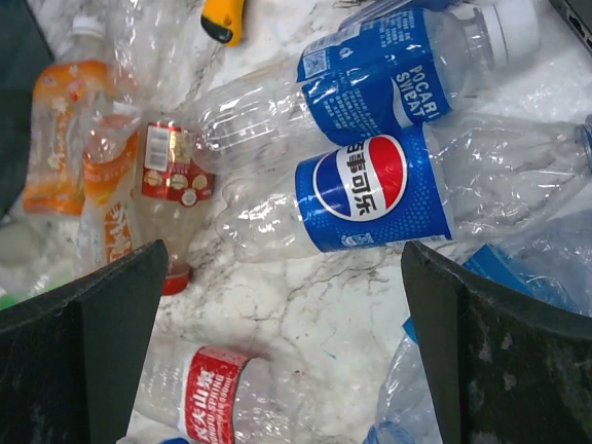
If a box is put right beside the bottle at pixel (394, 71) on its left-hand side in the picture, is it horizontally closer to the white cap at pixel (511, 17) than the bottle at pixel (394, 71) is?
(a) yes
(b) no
b
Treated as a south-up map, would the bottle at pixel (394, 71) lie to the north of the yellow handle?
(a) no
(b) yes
b
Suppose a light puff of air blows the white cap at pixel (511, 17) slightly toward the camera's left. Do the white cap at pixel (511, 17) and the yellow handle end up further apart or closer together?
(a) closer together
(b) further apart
a
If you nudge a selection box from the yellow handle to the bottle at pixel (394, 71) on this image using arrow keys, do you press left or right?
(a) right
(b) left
a
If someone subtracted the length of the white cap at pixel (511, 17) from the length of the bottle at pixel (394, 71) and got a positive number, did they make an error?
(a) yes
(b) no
b
